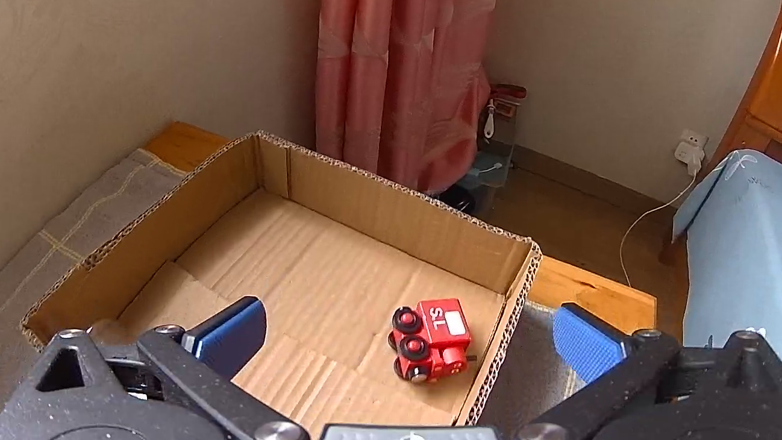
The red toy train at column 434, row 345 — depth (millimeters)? Around 273 mm.
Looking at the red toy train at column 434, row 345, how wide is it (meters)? Around 0.051 m, I'd say.
